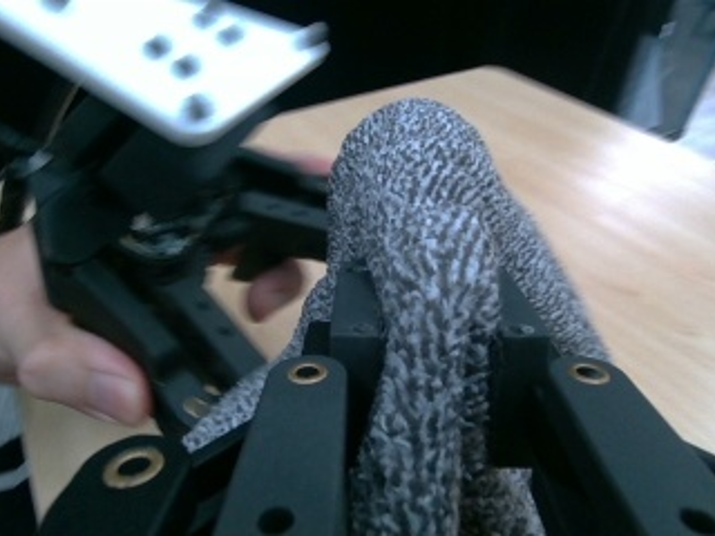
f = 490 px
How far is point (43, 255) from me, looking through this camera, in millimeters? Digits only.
128
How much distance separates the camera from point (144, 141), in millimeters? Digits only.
114
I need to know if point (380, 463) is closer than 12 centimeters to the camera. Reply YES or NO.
YES
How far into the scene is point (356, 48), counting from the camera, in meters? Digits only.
1.129
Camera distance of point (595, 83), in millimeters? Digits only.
1285
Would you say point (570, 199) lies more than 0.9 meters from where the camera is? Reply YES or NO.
NO
